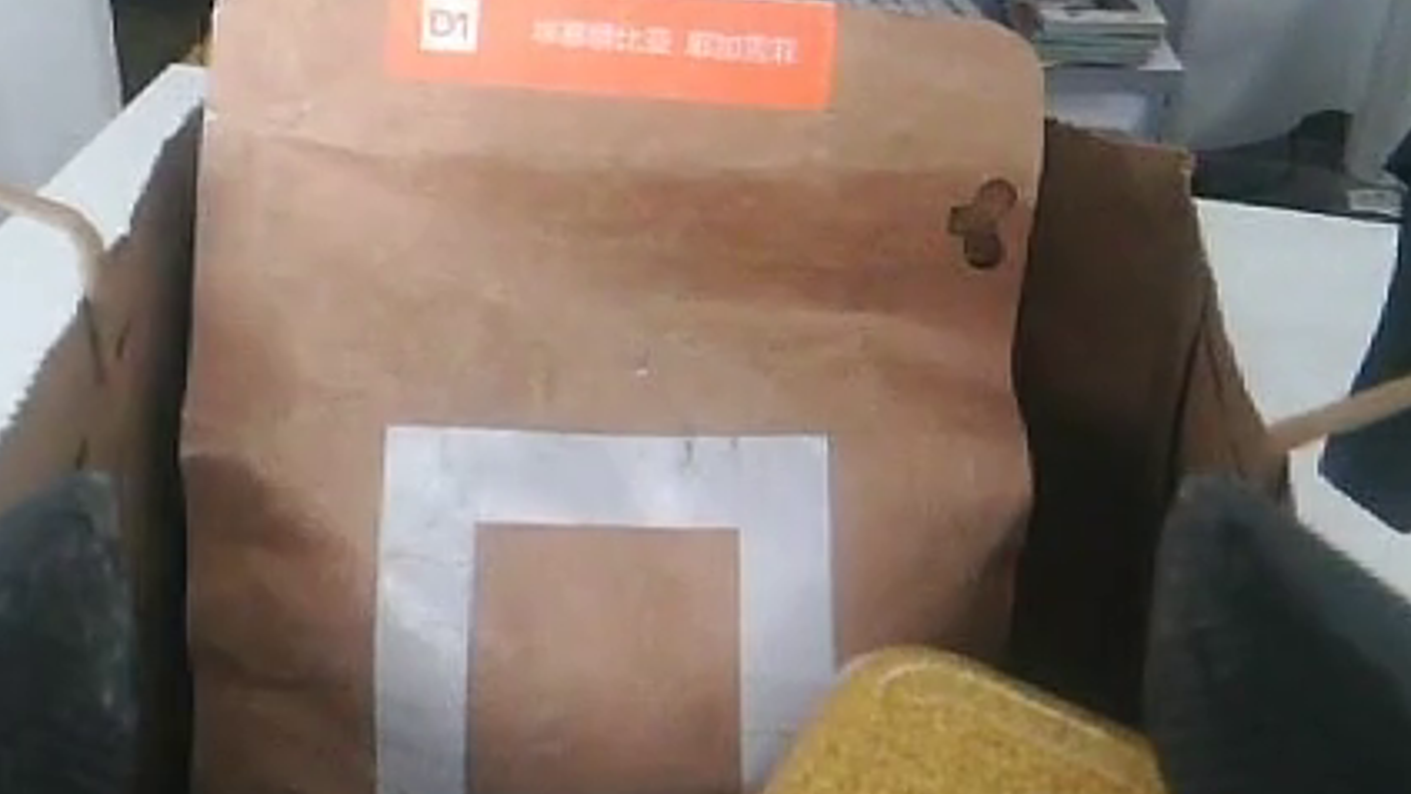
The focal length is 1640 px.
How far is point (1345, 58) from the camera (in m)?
1.92
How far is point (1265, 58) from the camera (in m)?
1.94
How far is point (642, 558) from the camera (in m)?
0.22
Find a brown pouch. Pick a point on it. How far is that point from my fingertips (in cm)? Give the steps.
Where the fingertips would meet: pixel (647, 592), depth ≈ 12.0 cm
Brown pouch: pixel (605, 422), depth ≈ 22.6 cm
Ahead = object depth - fingertip depth = 22.6 - 12.0 = 10.6 cm
Right of the fingertips ≈ -0.4 cm
Down from the fingertips ≈ 0.5 cm
Distance = √(ahead² + right² + down²) = √(10.6² + (-0.4)² + 0.5²) = 10.6 cm
